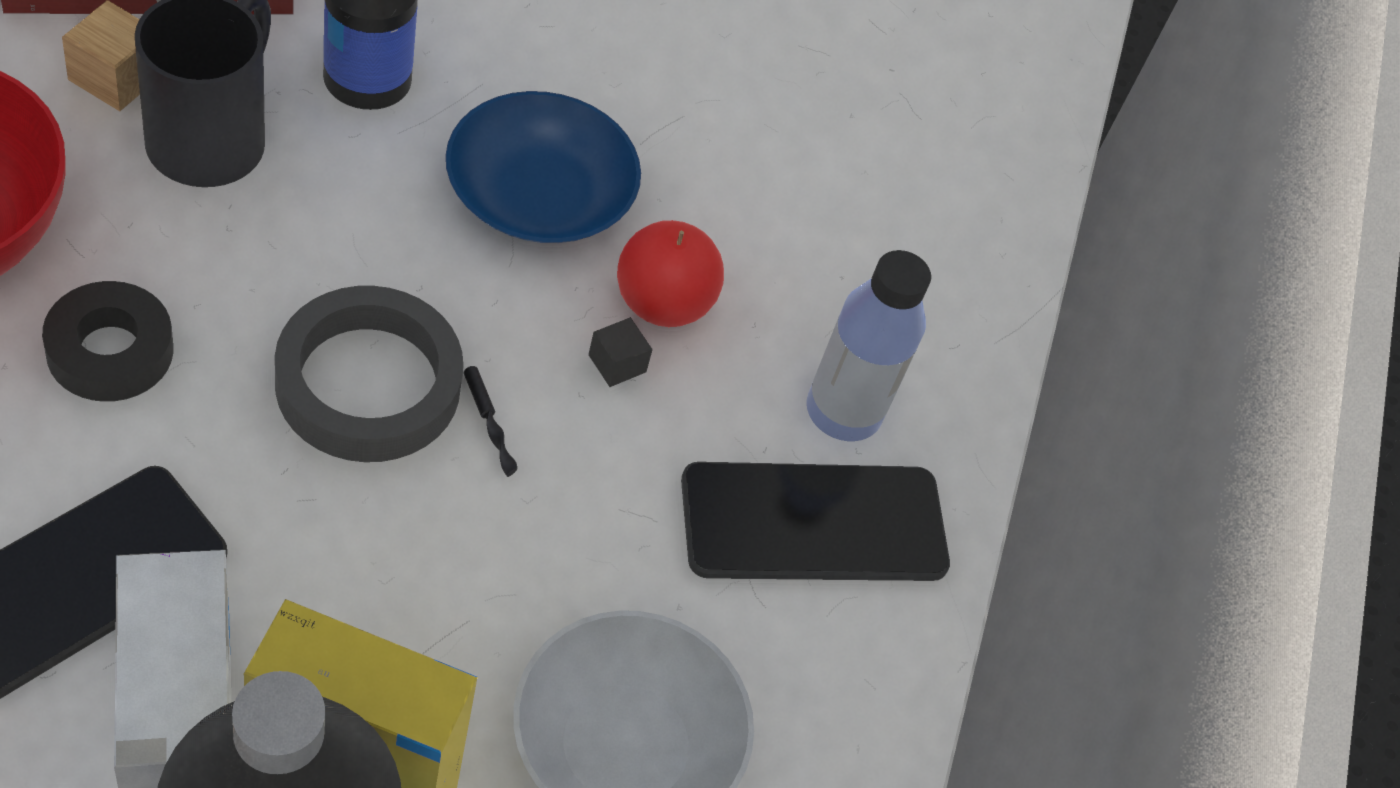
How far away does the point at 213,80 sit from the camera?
105.9 centimetres

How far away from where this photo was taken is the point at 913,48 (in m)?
1.300

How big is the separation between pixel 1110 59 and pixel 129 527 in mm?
740

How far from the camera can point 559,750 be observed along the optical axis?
37.99 inches

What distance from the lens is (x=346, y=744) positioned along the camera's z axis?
2.191 ft

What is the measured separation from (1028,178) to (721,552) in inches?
14.59

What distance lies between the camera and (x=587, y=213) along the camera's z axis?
1163 mm

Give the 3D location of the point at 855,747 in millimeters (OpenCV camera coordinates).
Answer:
(82, 186, 1001)

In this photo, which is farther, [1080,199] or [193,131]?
[1080,199]

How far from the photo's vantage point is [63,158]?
3.422 ft

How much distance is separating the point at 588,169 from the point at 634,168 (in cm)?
3.4

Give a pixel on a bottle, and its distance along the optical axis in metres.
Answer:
(870,348), 1.035 metres

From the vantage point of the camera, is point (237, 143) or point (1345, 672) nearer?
point (1345, 672)

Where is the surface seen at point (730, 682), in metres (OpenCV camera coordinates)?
(0.016, 0.148, 0.977)

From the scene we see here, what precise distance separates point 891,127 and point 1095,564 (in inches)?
12.65

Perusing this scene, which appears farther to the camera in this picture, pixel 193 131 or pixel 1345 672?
pixel 193 131

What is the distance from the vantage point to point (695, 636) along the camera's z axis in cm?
98.4

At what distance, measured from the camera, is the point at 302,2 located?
1.225 metres
